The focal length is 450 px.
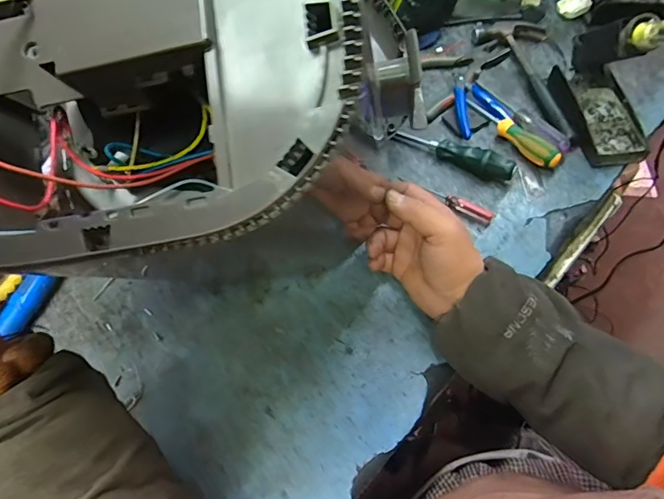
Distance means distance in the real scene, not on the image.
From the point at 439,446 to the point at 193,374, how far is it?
1.399 feet

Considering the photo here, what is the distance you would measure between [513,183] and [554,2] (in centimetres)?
41.5

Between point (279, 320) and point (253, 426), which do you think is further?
point (279, 320)

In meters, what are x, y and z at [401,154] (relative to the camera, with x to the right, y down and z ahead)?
(0.091, -0.126, 0.592)

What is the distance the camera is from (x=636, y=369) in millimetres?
371

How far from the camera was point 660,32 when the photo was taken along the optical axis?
48.6 centimetres

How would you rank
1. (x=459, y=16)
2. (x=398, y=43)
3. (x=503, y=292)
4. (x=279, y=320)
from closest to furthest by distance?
(x=503, y=292) < (x=279, y=320) < (x=398, y=43) < (x=459, y=16)

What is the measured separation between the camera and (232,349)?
1.523ft

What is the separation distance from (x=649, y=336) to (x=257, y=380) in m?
1.28

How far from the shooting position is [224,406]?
0.44 meters

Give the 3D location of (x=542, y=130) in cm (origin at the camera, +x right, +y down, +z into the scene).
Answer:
(27.3, -15.4, 57.8)

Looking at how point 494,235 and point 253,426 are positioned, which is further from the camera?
point 494,235

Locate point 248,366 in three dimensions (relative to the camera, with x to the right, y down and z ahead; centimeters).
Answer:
(-8.4, 11.7, 45.5)

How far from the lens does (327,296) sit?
0.49 m

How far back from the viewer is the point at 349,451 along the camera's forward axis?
41.1 centimetres

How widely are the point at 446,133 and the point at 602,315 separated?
958 mm

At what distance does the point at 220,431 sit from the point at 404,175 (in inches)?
14.29

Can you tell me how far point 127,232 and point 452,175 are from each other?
0.45 meters

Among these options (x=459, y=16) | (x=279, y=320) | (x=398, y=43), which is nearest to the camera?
(x=279, y=320)

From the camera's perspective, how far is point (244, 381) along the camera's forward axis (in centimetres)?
44.8

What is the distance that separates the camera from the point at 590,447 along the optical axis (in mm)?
398

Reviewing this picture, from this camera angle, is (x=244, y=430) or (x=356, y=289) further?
(x=356, y=289)

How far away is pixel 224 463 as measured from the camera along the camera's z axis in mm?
414
